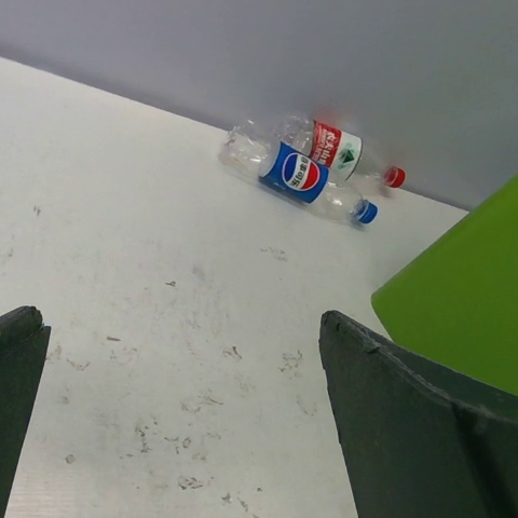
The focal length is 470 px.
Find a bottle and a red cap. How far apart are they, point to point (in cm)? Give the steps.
Bottle: pixel (263, 161), depth ≈ 62.9 cm
Red cap: pixel (394, 177), depth ≈ 73.0 cm
Difference across the image ≈ 22.0 cm
Depth difference = 73.0 - 62.9 = 10.1 cm
Straight-line distance = sqrt(difference across the image^2 + depth difference^2) = sqrt(22.0^2 + 10.1^2) = 24.2 cm
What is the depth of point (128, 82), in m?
0.620
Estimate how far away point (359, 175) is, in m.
0.709
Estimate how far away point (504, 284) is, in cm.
45.5
